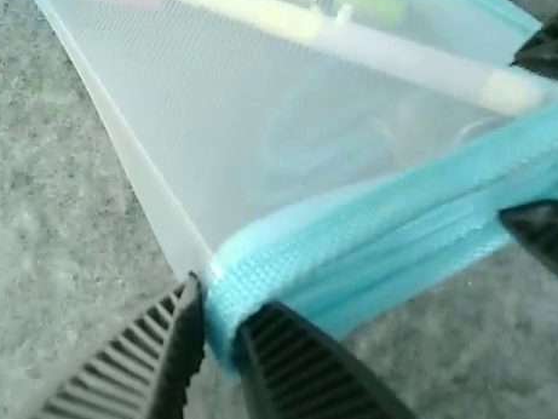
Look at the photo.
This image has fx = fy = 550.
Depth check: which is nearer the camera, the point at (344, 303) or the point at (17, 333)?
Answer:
the point at (344, 303)
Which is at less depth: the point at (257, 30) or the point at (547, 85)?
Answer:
the point at (547, 85)
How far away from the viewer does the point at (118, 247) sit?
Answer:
roughly 178 mm
